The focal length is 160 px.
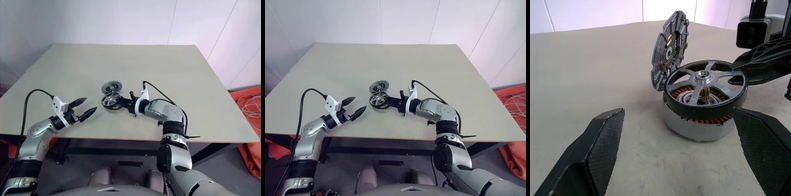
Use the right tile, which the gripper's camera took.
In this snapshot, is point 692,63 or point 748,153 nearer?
point 748,153

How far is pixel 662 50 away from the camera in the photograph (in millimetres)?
144

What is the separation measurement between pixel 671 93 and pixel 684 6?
2.813 feet

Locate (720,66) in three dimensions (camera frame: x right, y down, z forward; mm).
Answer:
(66, -36, 178)

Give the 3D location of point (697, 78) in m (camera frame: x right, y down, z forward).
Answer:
(0.036, -0.021, 0.160)

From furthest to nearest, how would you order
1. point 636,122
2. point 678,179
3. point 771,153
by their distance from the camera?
point 636,122, point 678,179, point 771,153

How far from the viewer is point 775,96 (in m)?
0.221

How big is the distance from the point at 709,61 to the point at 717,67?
1.2 centimetres

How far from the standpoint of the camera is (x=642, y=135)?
0.164 metres

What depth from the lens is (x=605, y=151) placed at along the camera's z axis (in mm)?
71

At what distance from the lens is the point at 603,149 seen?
6.9 cm

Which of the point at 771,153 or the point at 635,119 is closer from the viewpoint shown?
the point at 771,153

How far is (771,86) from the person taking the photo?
0.241 meters

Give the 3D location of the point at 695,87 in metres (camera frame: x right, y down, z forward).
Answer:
(0.035, -0.012, 0.160)

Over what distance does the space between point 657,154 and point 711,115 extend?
5.9 cm

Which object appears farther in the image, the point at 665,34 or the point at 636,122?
the point at 636,122

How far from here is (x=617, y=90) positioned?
0.229 metres

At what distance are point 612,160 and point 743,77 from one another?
13.5 centimetres

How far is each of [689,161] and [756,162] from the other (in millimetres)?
69

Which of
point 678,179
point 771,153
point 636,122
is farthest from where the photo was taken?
point 636,122

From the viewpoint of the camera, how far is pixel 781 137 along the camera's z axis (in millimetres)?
63

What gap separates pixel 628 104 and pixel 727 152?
0.123 m

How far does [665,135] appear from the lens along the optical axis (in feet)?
0.537
